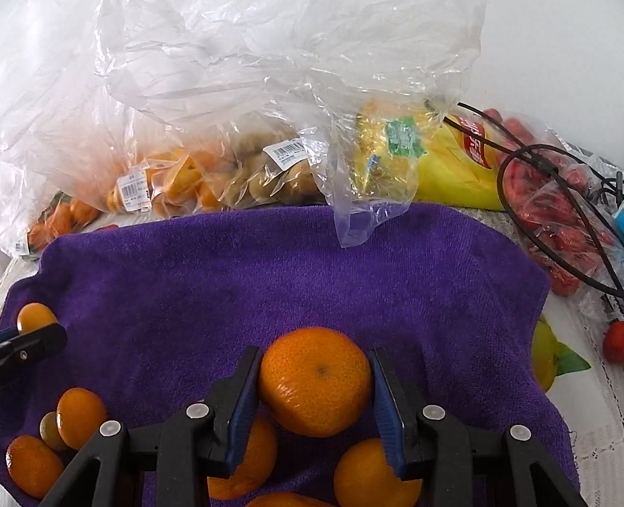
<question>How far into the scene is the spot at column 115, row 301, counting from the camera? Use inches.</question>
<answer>About 7.3 in.</answer>
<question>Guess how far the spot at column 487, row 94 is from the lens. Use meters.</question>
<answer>About 0.253 m.</answer>
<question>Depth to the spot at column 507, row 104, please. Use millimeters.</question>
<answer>About 254 mm.</answer>
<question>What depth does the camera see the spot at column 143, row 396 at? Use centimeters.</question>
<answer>About 13.4 cm.</answer>
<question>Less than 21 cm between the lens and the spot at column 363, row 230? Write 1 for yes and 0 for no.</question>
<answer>1</answer>
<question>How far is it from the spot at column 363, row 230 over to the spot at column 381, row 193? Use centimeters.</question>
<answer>About 3.1 cm.</answer>
